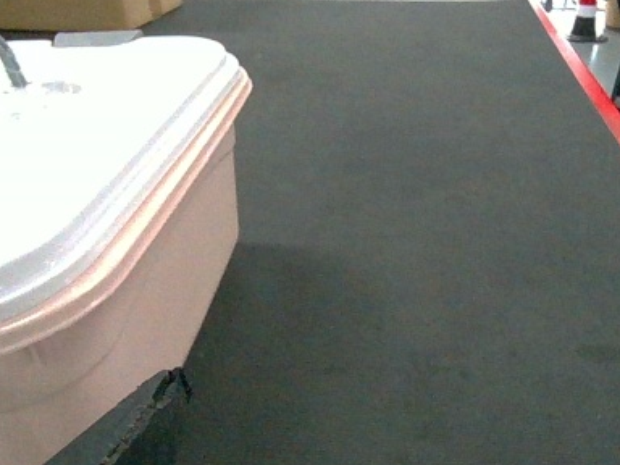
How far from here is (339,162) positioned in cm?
70.3

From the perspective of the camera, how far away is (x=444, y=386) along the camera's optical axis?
0.396 m

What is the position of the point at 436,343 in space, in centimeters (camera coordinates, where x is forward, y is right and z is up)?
(43.2, 8.6, -7.6)

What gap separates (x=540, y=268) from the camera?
1.649 feet

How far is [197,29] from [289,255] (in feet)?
2.654

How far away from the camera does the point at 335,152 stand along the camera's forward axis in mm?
726

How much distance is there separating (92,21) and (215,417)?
1.004 metres

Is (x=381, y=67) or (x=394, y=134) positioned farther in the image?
(x=381, y=67)

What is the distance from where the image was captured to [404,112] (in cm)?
82.6

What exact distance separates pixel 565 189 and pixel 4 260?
0.527 m

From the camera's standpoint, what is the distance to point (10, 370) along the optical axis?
0.250m

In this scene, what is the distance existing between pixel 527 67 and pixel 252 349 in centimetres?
72.7

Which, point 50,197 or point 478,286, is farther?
point 478,286

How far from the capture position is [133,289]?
0.312 meters

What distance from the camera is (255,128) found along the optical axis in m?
0.800

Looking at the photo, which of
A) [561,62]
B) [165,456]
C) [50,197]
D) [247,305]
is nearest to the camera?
[165,456]

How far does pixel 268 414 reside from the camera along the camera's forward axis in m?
0.388

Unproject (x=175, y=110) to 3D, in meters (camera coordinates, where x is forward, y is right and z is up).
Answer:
(0.365, -0.073, 0.066)

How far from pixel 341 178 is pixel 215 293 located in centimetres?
22.1

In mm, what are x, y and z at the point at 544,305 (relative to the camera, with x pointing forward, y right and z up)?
(459, 172, -54)

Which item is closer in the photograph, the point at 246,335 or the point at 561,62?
the point at 246,335

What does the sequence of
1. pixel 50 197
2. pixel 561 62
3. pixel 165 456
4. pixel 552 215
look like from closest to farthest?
pixel 165 456
pixel 50 197
pixel 552 215
pixel 561 62

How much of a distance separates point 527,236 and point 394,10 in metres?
0.902
